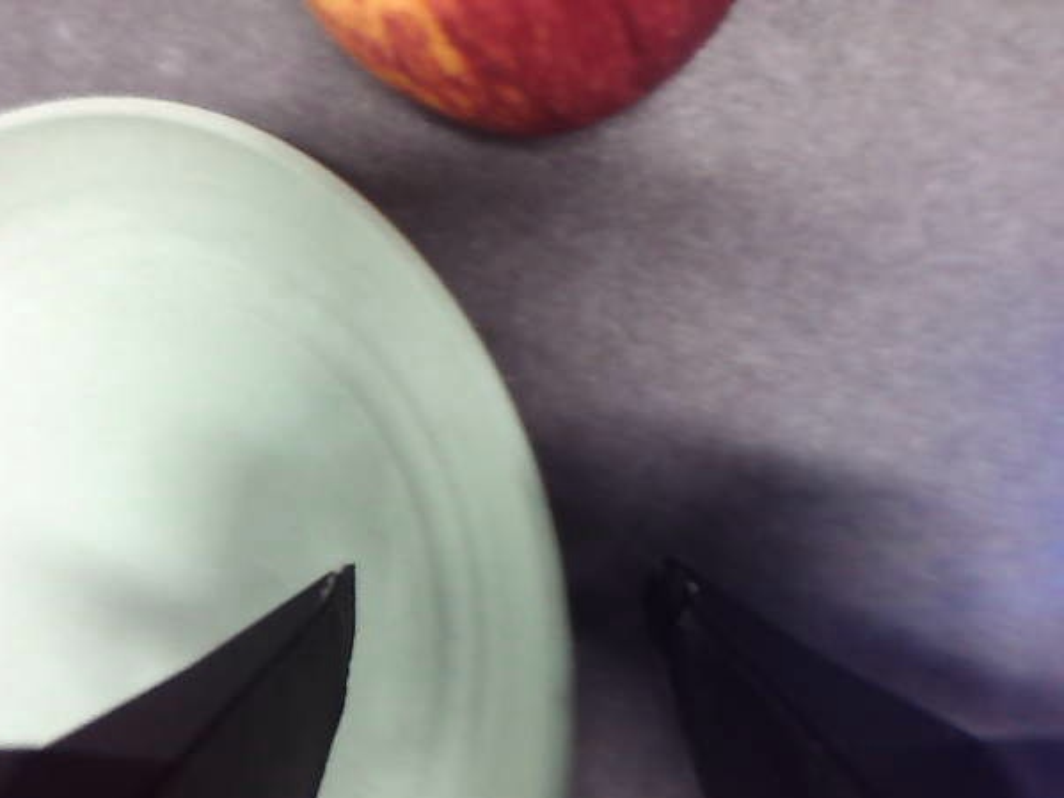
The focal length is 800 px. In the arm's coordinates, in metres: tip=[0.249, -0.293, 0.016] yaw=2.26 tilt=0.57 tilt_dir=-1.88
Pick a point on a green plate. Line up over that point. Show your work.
Green plate: at (214, 391)
Going straight down, the gripper lands at: (516, 589)
Error right in the picture ≈ -0.066 m
Error up in the picture ≈ 0.038 m
Picture right, in the arm's axes = (cos(yaw), sin(yaw)) = (cos(2.26), sin(2.26)) = (-0.636, 0.772)
Picture up, in the arm's axes = (-sin(yaw), cos(yaw)) = (-0.772, -0.636)
Move = error right * picture right + error up * picture up = -0.066 * (-0.636, 0.772) + 0.038 * (-0.772, -0.636) = (0.013, -0.075) m
Goal = tip + move = (0.249, -0.293) + (0.013, -0.075) = (0.262, -0.368) m
Length of the move = sqrt(0.013^2 + (-0.075)^2) = 0.076 m
Lined up already (within 0.02 m)? 0.076 >= 0.02, so no
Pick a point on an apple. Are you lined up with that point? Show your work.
Apple: at (508, 66)
Going straight down, the gripper lands at: (516, 589)
Error right in the picture ≈ 0.011 m
Error up in the picture ≈ 0.074 m
Picture right, in the arm's axes = (cos(yaw), sin(yaw)) = (cos(2.26), sin(2.26)) = (-0.636, 0.772)
Picture up, in the arm's axes = (-sin(yaw), cos(yaw)) = (-0.772, -0.636)
Move = error right * picture right + error up * picture up = 0.011 * (-0.636, 0.772) + 0.074 * (-0.772, -0.636) = (-0.064, -0.039) m
Goal = tip + move = (0.249, -0.293) + (-0.064, -0.039) = (0.185, -0.332) m
Length of the move = sqrt((-0.064)^2 + (-0.039)^2) = 0.075 m
Lined up (within 0.02 m)? 0.075 >= 0.02, so no
